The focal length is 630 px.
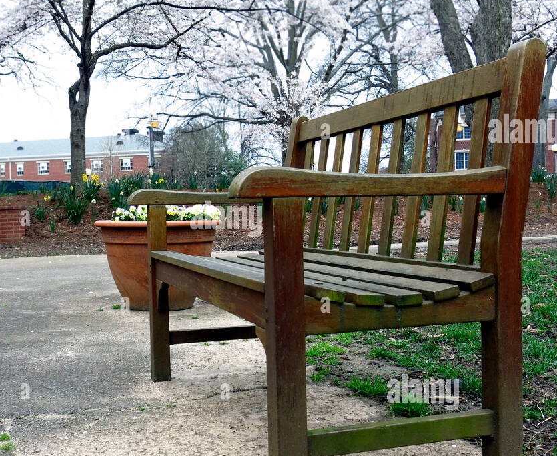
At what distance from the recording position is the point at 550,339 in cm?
325

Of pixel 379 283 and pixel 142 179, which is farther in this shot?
pixel 142 179

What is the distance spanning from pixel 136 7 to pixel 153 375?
10.2m

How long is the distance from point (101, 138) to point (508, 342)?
5833 cm

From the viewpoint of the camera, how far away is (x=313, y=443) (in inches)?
64.0

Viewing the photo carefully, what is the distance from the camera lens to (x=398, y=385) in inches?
108

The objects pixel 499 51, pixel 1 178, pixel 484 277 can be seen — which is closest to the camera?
pixel 484 277

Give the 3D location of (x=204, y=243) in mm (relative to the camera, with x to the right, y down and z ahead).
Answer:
(-548, 117, 4649)

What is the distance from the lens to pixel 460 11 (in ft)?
65.2

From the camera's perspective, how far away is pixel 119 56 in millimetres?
16925

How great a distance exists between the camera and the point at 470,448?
2222mm

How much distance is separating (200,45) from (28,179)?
180 feet

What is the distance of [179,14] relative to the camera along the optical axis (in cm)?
1381

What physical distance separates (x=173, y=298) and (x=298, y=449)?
3156 mm

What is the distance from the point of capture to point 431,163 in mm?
22722

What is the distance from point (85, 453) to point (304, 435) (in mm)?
880

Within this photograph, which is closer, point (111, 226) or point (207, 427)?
point (207, 427)

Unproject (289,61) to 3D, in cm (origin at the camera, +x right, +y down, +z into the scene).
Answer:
(33, -524, 2023)

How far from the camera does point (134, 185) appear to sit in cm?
1127

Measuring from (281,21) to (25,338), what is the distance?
12111 millimetres

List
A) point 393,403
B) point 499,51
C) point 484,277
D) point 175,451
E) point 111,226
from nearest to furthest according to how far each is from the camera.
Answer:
point 484,277, point 175,451, point 393,403, point 111,226, point 499,51

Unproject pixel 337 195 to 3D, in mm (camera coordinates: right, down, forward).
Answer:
(142, -79, 1559)
